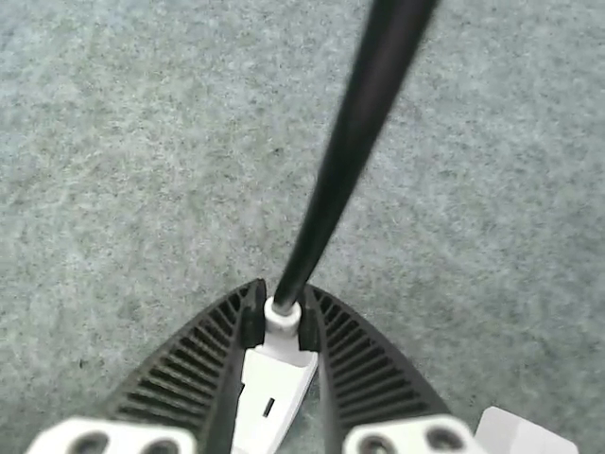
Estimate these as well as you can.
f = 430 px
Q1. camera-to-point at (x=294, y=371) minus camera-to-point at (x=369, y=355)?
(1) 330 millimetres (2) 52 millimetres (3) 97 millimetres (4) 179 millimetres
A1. (2) 52 millimetres

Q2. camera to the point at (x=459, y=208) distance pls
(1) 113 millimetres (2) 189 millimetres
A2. (2) 189 millimetres

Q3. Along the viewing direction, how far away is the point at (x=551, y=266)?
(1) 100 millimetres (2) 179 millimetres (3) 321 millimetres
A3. (2) 179 millimetres

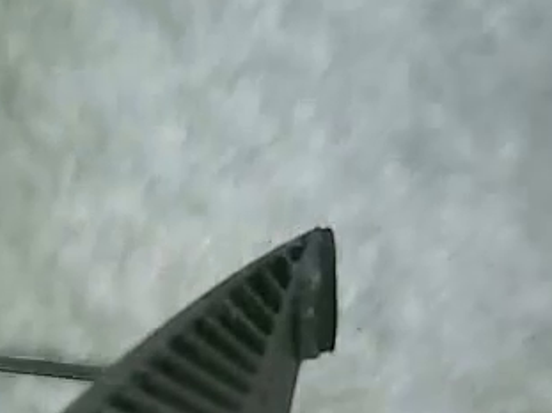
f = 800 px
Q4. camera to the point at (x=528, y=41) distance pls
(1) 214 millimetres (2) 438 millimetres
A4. (1) 214 millimetres

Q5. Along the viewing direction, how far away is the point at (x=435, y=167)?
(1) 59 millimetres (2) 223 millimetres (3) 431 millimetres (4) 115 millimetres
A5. (2) 223 millimetres

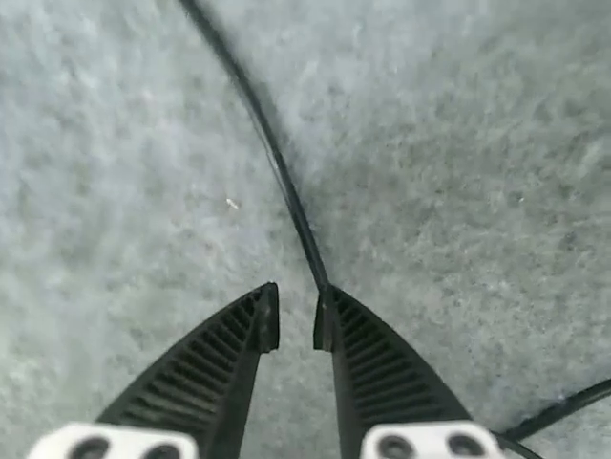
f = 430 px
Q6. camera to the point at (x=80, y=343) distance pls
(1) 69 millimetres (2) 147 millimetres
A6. (2) 147 millimetres

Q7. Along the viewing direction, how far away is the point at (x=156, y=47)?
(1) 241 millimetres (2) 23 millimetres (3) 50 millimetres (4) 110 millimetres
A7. (4) 110 millimetres

